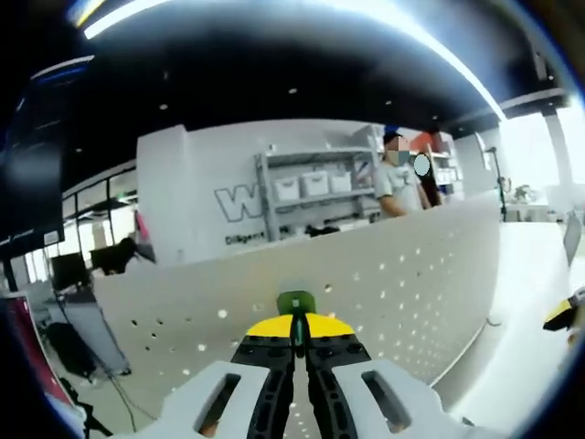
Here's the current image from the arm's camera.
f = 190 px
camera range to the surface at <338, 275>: 5.4 inches.
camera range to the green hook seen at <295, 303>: 4.5 inches.
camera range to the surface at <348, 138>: 112.5 inches.
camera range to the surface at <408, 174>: 57.9 inches.
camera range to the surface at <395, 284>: 6.2 inches.
